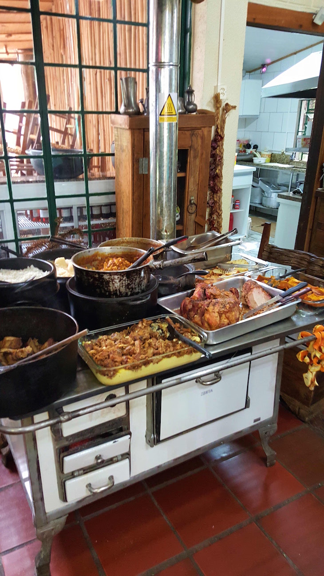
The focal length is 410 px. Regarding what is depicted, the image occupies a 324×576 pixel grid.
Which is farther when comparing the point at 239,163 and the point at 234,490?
the point at 239,163

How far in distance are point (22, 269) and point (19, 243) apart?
51.8 inches

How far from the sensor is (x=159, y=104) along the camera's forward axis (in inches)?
90.4

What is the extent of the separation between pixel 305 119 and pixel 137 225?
5253mm

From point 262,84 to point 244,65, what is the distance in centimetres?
43

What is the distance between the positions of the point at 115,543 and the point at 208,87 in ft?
9.65

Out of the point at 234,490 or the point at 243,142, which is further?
the point at 243,142

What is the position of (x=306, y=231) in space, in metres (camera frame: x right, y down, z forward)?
(1.52, -0.60, 4.38)

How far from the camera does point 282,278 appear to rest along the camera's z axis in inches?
84.4

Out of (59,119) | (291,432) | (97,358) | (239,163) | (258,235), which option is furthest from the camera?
(239,163)

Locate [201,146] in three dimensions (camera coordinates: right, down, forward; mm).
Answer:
(282, -1015, 2980)

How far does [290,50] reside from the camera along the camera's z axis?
6.25m

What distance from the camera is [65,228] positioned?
3.06 m

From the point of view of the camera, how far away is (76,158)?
2957mm

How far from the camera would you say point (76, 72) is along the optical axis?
9.19ft

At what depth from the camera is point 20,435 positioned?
1.50 metres

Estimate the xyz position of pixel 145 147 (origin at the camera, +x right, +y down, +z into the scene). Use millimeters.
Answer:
(-108, -940, 2768)

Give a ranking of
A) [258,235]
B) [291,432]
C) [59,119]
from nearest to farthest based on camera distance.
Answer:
[291,432]
[59,119]
[258,235]

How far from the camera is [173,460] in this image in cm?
180

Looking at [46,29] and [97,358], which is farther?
[46,29]

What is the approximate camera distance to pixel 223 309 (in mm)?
1613

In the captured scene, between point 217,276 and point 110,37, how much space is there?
6.29ft

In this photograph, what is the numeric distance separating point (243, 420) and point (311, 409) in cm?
68
